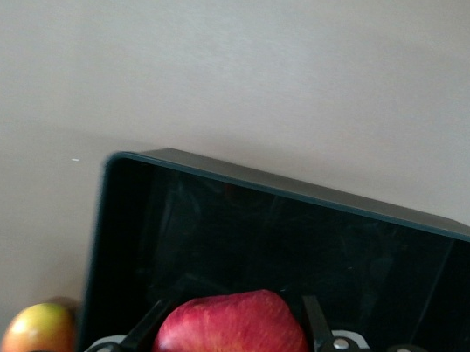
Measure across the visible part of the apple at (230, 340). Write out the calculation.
True span ~ 5.7 cm
Endpoints: (155, 340), (306, 340)
Span in pixels = 306 - 155 = 151 px
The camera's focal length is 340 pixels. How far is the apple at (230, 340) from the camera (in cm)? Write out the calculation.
Depth = focal length * true span / span in pixels = 340 * 5.7 / 151 = 12.8 cm
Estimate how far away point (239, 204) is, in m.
0.323
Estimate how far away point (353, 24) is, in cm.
29.1
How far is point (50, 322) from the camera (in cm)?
30.7
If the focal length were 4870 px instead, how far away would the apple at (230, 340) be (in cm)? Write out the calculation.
Depth = focal length * true span / span in pixels = 4870 * 5.7 / 151 = 183.8 cm
